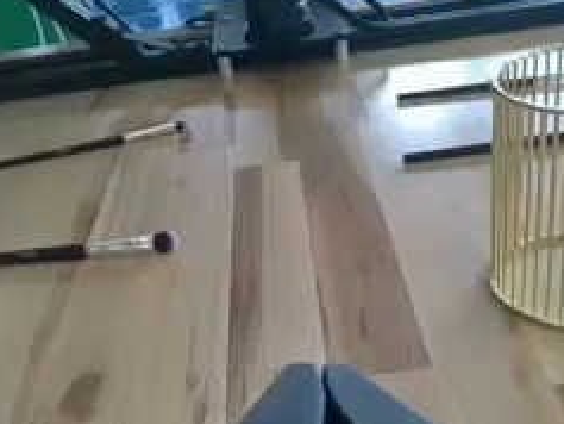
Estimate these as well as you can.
The camera depth at the point at (531, 294) is 33.9 centimetres.
The camera depth at the point at (393, 337) is 34.3 centimetres.
The camera depth at the point at (505, 401) is 29.8 centimetres.
The camera depth at the point at (486, 258) is 39.1 centimetres.
